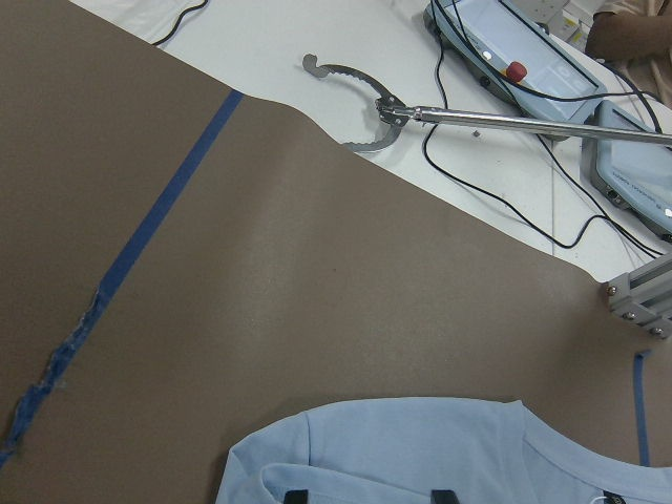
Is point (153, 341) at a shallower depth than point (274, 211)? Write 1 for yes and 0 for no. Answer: 1
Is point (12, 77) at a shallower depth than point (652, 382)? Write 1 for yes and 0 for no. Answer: 1
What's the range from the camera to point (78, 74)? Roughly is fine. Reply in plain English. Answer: Looks like 33 cm.
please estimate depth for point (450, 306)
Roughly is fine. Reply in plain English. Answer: I'd estimate 37 cm.
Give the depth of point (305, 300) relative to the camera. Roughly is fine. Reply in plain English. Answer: Around 32 cm.
